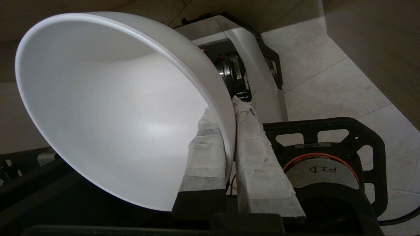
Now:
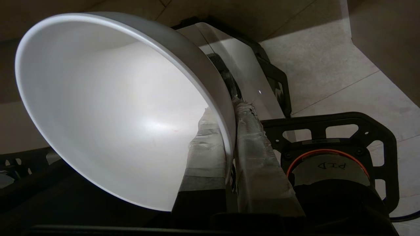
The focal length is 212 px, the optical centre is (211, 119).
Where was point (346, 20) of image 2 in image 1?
[322, 18]
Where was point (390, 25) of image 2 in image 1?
[345, 18]
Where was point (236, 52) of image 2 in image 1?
[243, 38]
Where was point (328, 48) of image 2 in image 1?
[310, 39]
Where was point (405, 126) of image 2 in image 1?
[371, 102]
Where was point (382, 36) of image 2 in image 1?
[342, 26]
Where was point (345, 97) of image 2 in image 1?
[324, 78]
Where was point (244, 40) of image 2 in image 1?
[249, 29]
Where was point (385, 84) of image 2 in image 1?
[354, 67]
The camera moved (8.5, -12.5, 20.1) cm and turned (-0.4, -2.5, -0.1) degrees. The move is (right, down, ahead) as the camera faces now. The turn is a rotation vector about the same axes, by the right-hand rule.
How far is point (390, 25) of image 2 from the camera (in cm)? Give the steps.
Match in image 1: (345, 18)
Lens distortion: small
Without the rotation = (345, 18) rotated by (0.4, 2.5, 0.1) degrees = (359, 13)
Disparity in x = 359 - 390 = -31 px
Pixels from centre = 359 - 211 = 148 px
Depth = (focal length × move right - pixels from centre × move ahead) / disparity = (212 × 8.5 - 148 × 20.1) / (-31) = (1802 - 2974.8) / (-31) = -1172.8 / (-31) = 37.8 cm
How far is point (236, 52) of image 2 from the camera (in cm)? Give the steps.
Match in image 1: (243, 38)
Lens distortion: small
Without the rotation = (243, 38) rotated by (0.4, 2.5, 0.1) degrees = (253, 36)
Disparity in x = 253 - 236 = 17 px
Pixels from centre = 253 - 211 = 42 px
Depth = (focal length × move right - pixels from centre × move ahead) / disparity = (212 × 8.5 - 42 × 20.1) / 17 = (1802 - 844.2) / 17 = 957.8 / 17 = 56.3 cm
